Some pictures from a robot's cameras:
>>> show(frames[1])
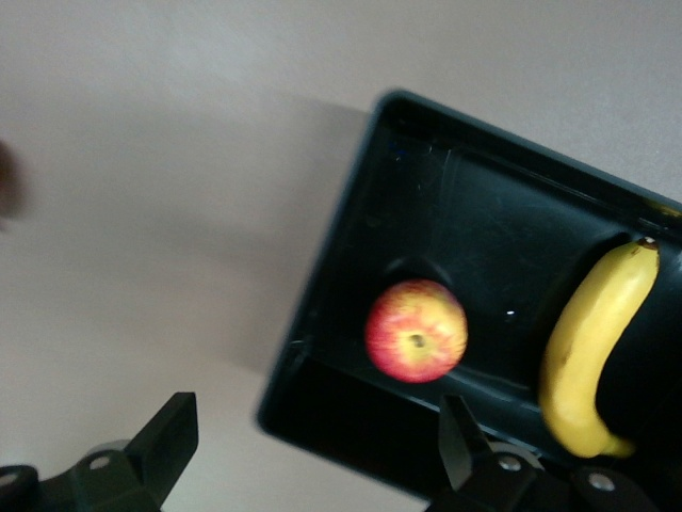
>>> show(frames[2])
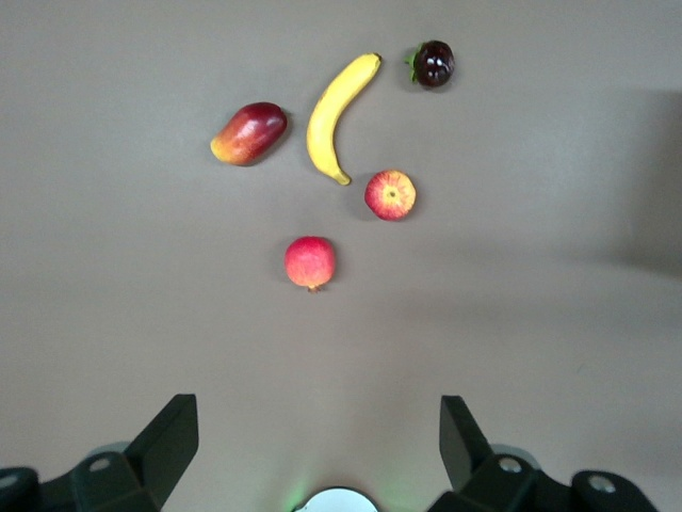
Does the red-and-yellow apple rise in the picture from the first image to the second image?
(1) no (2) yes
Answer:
2
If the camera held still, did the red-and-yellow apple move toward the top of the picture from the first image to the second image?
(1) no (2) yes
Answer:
2
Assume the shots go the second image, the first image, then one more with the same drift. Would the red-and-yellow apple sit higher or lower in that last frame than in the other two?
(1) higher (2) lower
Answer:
2
